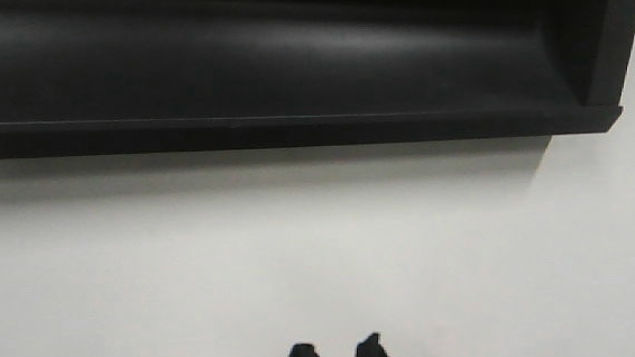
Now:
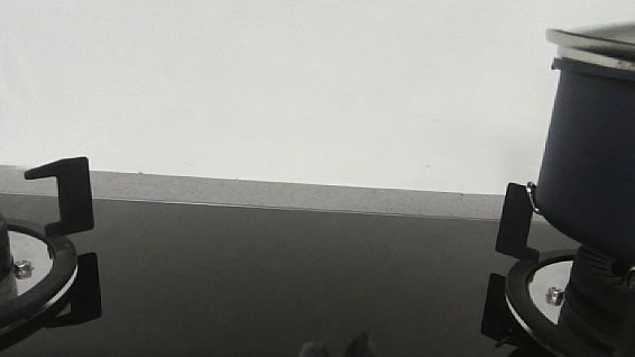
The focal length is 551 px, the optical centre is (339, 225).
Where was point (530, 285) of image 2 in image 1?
out of view
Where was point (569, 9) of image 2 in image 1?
[360, 263]
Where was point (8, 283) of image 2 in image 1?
out of view
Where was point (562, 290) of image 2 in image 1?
out of view
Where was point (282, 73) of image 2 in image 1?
out of view
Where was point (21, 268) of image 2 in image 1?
out of view
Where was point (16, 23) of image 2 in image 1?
out of view
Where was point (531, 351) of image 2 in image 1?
out of view
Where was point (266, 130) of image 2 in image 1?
out of view
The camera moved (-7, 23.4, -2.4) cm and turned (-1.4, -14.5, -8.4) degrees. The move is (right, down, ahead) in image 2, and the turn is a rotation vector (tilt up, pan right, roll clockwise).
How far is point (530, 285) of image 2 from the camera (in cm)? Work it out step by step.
In image 1: out of view, so can't triangulate
Estimated depth ≈ 34.4 cm
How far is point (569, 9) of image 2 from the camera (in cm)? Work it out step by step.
In image 1: (360, 263)
Lens distortion: small
Corrected for the turn = (360, 263) rotated by (1.4, 14.5, 8.4) degrees = (498, 264)
Shift in y = 264 − 9 = 255 px
Pixels from centre = 264 − 225 = 39 px
Depth = (focal length × move down − pixels from centre × move ahead) ÷ shift = (551 × 23.4 − 39 × (-2.4)) ÷ 255 = (12893.4 − (-93.6)) ÷ 255 = 12987 ÷ 255 = 50.9 cm
